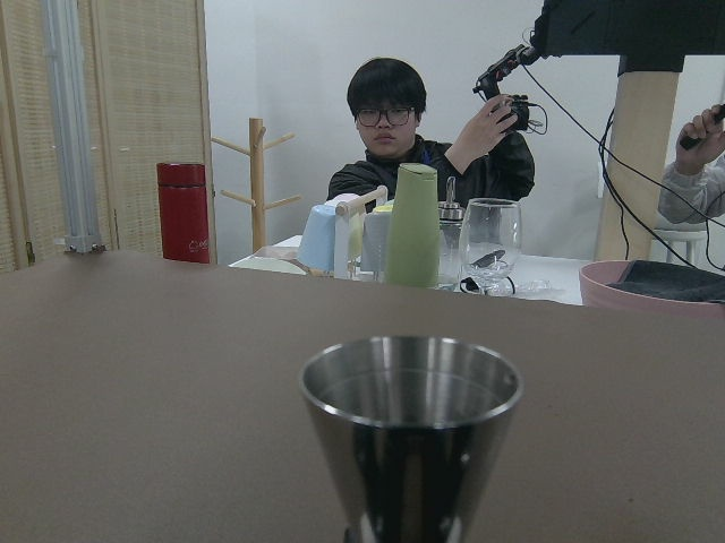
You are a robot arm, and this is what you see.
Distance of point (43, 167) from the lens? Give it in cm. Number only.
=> 117.4
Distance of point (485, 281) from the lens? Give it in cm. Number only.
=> 65.2
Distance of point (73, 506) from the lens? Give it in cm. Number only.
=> 24.8
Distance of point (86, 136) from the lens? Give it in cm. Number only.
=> 65.7
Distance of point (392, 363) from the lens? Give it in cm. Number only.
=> 20.3
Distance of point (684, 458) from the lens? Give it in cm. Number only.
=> 29.8
